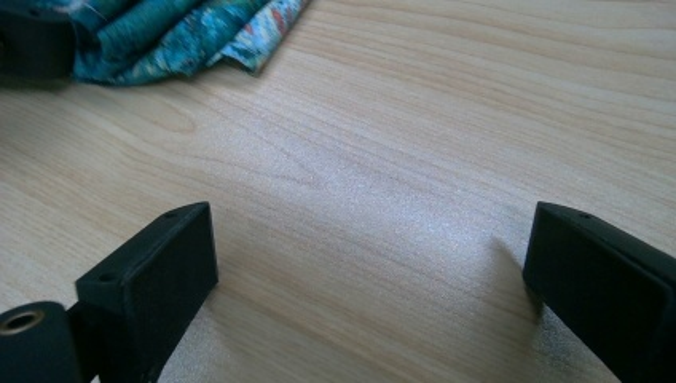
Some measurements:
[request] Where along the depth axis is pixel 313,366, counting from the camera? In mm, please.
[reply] 90 millimetres.
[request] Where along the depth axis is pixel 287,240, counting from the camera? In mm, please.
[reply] 104 millimetres.
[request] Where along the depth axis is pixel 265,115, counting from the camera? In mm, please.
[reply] 123 millimetres.
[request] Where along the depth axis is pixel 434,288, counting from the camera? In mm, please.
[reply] 97 millimetres.
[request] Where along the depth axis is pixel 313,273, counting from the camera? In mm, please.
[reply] 99 millimetres.
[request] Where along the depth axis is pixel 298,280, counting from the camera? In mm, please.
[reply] 99 millimetres.
